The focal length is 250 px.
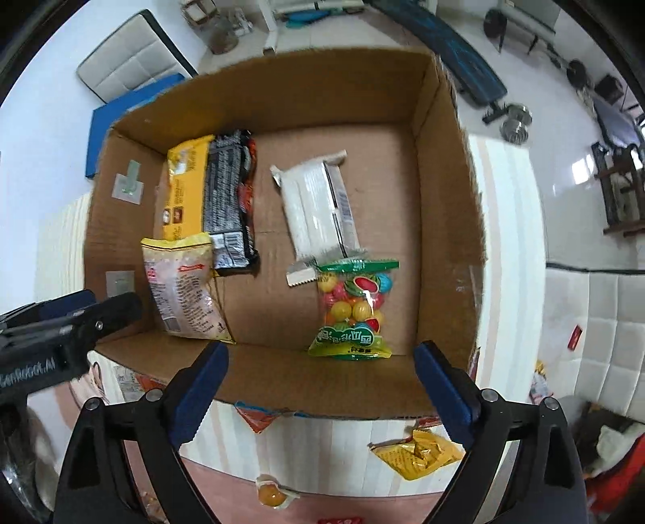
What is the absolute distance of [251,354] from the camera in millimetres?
212

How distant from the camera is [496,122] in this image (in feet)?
2.657

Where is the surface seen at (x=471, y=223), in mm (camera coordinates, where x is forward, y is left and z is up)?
(124, -90, 30)

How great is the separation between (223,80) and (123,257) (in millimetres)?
218

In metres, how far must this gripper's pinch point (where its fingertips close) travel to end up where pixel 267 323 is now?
0.121

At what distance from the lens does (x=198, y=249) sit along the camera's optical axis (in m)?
0.204

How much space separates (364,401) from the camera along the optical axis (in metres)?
0.132

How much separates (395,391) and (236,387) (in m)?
0.103

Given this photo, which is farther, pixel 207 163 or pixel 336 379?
pixel 207 163

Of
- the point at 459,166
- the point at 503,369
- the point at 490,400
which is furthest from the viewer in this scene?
the point at 503,369

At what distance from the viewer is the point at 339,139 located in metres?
0.223

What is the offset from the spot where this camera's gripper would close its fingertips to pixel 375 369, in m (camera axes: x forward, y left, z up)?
(0.052, -0.044, -0.038)

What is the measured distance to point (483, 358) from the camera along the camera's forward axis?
21.4 cm

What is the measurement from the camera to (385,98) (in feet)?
0.584

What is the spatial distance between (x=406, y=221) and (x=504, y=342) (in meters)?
0.177

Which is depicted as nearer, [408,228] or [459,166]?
[459,166]

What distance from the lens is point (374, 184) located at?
219 millimetres

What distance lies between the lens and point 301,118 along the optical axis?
0.711ft

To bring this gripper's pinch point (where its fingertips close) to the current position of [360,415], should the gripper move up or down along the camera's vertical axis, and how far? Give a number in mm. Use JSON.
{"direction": "down", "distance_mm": 40}

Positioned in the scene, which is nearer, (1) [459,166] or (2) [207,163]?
(1) [459,166]

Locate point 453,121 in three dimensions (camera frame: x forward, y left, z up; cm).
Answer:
(12.0, -8.8, 9.9)

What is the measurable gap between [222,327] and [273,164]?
0.570 feet

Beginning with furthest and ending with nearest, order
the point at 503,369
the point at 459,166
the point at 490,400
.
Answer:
1. the point at 503,369
2. the point at 459,166
3. the point at 490,400

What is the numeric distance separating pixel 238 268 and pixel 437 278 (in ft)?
0.579

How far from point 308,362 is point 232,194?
16.4 cm

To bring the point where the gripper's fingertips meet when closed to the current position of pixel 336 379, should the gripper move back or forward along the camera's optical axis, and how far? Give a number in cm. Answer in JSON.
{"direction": "forward", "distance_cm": 3.5}

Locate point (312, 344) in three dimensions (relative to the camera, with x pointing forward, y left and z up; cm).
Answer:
(21.2, 0.5, -6.2)
